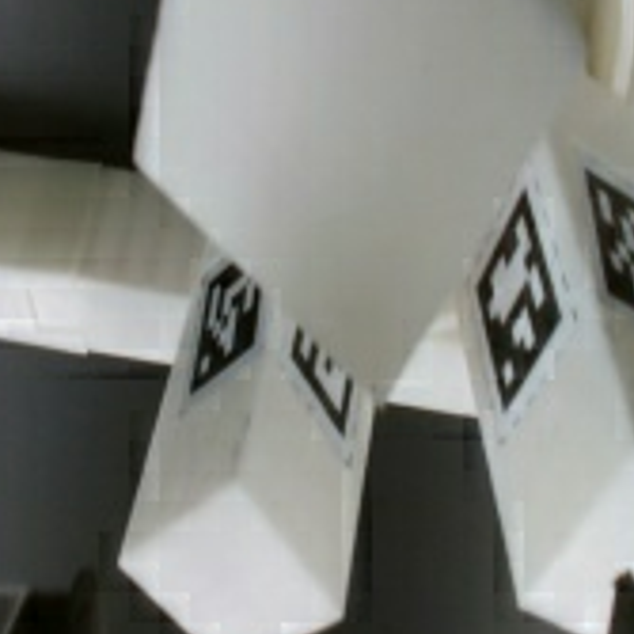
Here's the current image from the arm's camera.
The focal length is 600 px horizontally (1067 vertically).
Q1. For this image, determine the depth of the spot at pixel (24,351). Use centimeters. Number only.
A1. 25.8

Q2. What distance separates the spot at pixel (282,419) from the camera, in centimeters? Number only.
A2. 12.7

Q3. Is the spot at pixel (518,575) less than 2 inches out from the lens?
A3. No.

